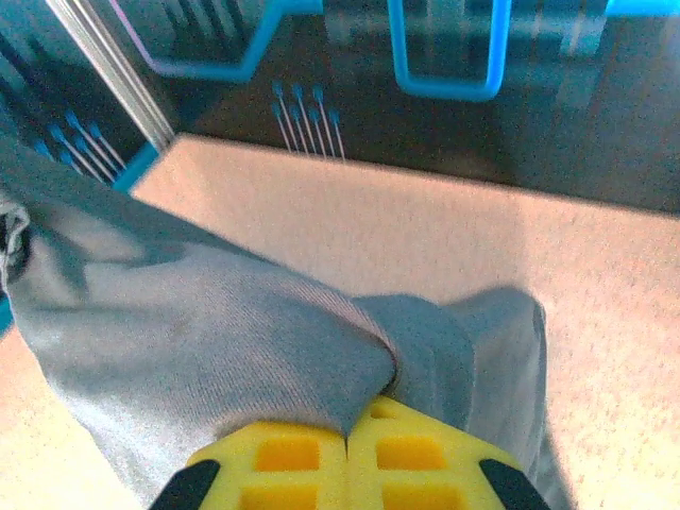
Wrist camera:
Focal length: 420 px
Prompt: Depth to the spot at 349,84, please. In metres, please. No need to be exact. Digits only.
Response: 0.58

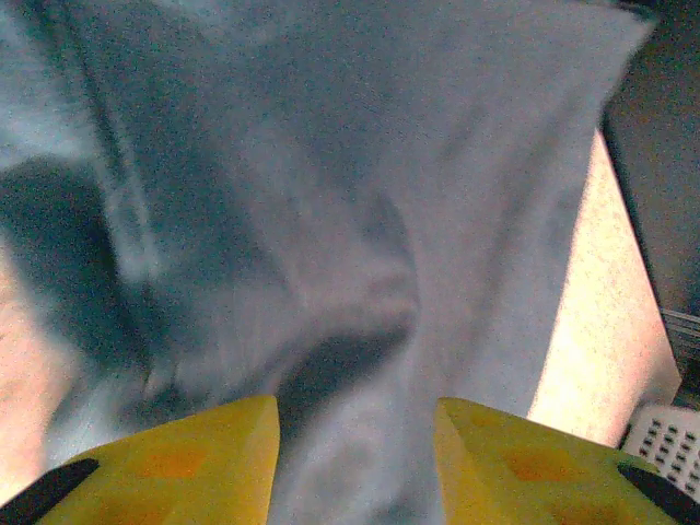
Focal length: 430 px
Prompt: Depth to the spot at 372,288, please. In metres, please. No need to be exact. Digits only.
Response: 0.16

